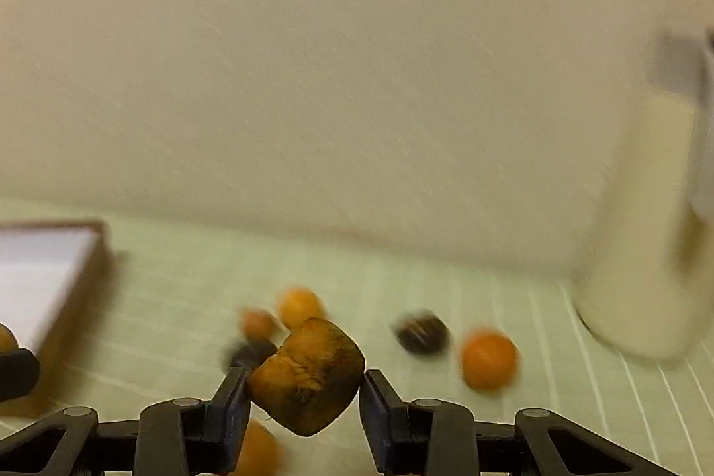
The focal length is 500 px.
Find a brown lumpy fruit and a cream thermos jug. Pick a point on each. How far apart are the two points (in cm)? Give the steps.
Brown lumpy fruit: pixel (308, 382), depth ≈ 13.0 cm
Cream thermos jug: pixel (671, 212), depth ≈ 29.0 cm
Difference in the image plane ≈ 27.6 cm
Depth difference = 29.0 − 13.0 = 16.0 cm
Straight-line distance = √(difference in the image plane² + depth difference²) = √(27.6² + 16.0²) = 31.9 cm
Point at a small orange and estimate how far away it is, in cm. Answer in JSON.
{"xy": [488, 353], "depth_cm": 31.0}
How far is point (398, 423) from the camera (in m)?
0.10
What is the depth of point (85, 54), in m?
0.50
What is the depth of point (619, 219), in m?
0.34
